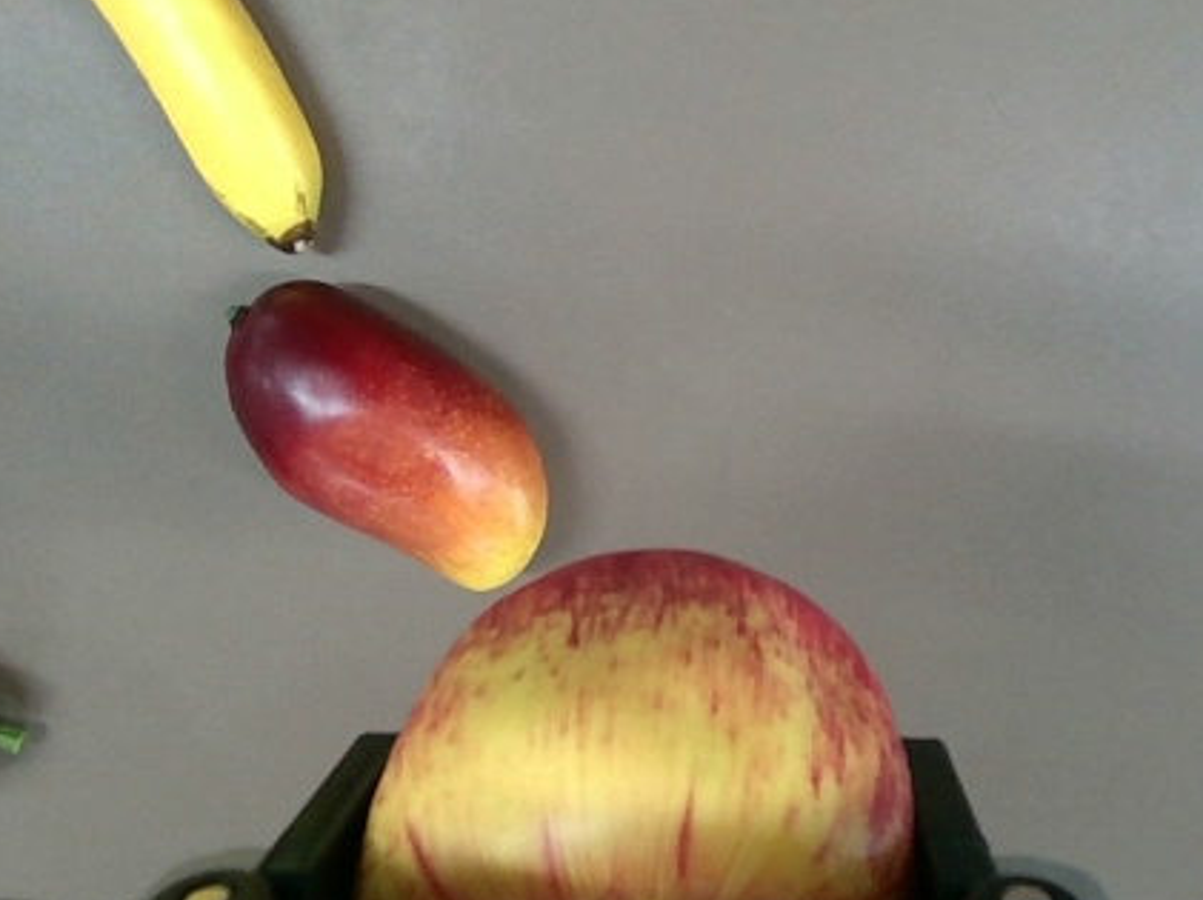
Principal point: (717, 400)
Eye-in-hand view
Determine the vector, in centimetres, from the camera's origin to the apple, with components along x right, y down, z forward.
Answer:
-0.9, 4.3, 11.3
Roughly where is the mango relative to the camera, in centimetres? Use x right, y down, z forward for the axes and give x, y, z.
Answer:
-10.2, 1.0, 34.2
